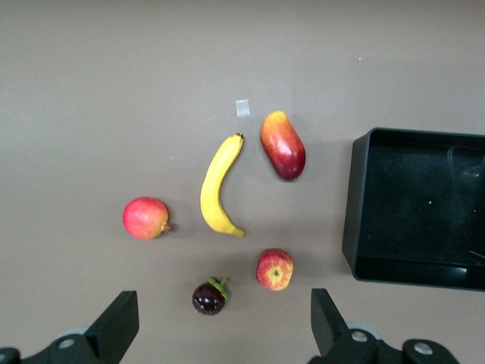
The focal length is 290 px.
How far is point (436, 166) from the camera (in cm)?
53.4
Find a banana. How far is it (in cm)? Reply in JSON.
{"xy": [216, 186], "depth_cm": 52.3}
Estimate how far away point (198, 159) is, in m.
0.555
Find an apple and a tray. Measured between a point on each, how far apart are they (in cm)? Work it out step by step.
Apple: pixel (274, 268), depth ~ 50.4 cm
Tray: pixel (355, 199), depth ~ 48.5 cm
Difference in the image plane ~ 17.9 cm
Depth difference = 50.4 - 48.5 = 1.9 cm
Straight-line distance = sqrt(difference in the image plane**2 + depth difference**2) = sqrt(17.9**2 + 1.9**2) = 18.0 cm
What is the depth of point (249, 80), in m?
0.536
